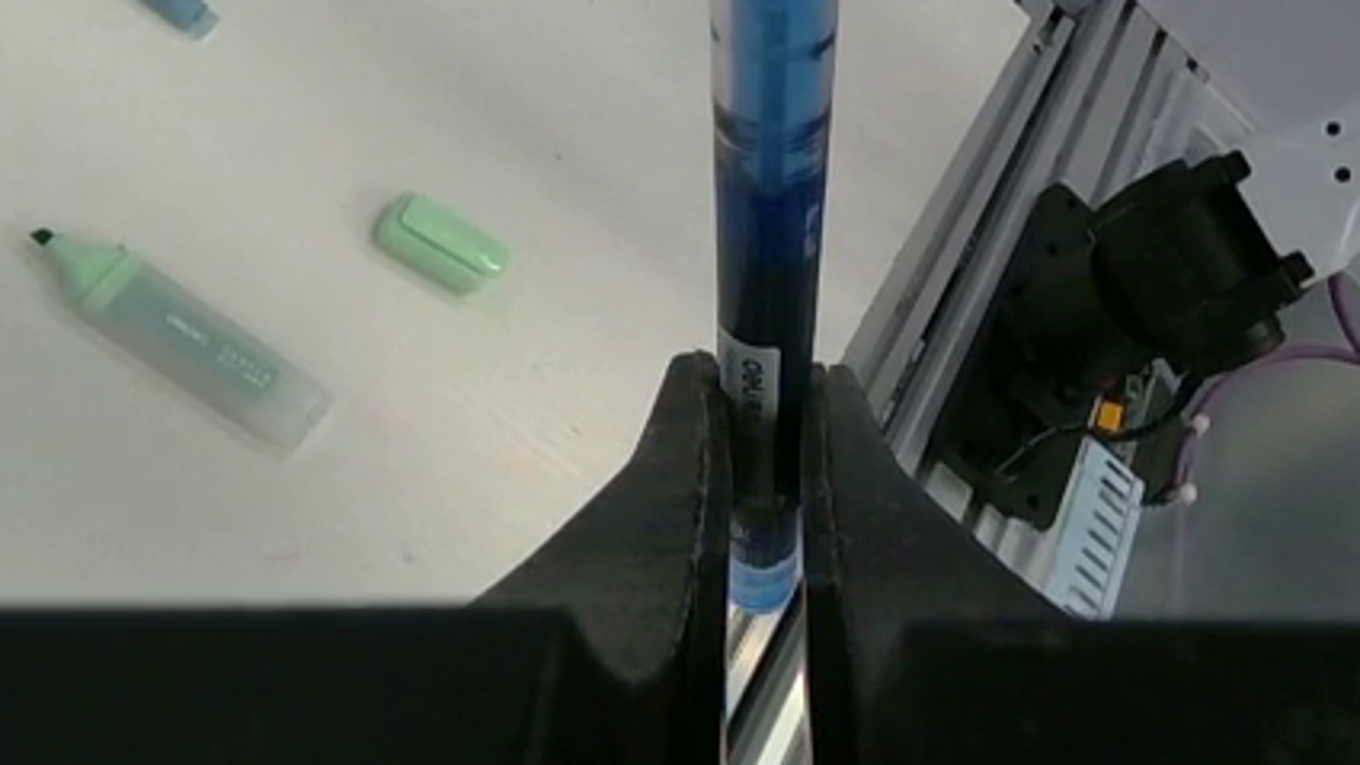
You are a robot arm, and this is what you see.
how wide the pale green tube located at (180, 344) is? roughly 2.4 cm
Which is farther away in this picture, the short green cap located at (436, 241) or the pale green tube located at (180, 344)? the short green cap
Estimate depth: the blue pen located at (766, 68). roughly 9.5 cm
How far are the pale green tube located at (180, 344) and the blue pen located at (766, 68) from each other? roughly 35.1 cm
